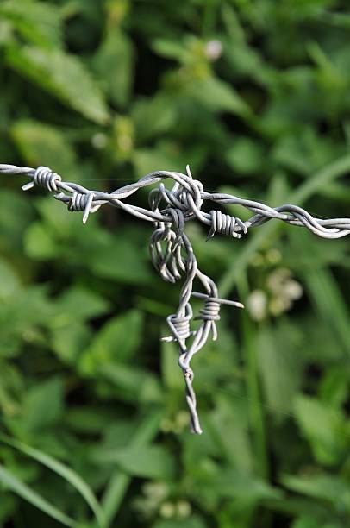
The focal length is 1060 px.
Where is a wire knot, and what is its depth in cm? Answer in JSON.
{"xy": [180, 327], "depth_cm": 38.5}
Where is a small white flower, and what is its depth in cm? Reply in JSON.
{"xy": [257, 304], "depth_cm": 62.1}
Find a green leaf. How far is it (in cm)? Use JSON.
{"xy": [61, 78], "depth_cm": 61.6}
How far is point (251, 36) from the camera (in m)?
0.742
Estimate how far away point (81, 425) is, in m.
0.606
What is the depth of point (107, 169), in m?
0.664
